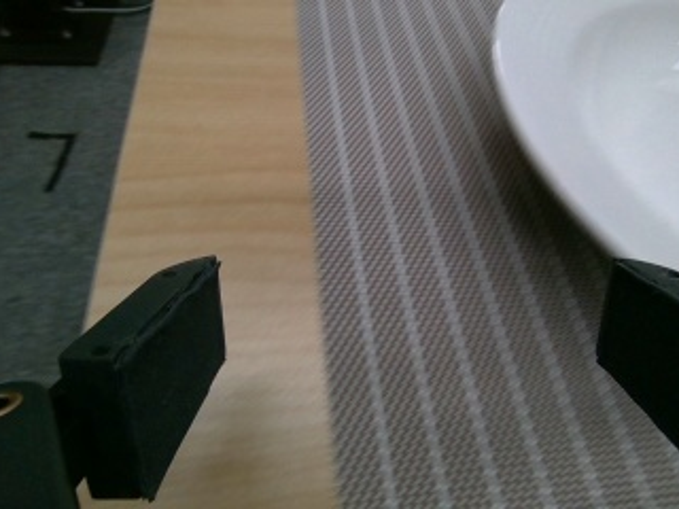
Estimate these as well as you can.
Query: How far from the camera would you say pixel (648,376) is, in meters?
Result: around 0.08 m
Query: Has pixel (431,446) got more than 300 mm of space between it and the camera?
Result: no
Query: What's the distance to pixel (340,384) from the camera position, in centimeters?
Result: around 12 cm
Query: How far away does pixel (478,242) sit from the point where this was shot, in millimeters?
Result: around 150 mm
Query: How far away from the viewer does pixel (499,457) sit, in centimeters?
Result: around 12 cm
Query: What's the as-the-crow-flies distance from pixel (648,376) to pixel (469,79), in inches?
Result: around 6 in
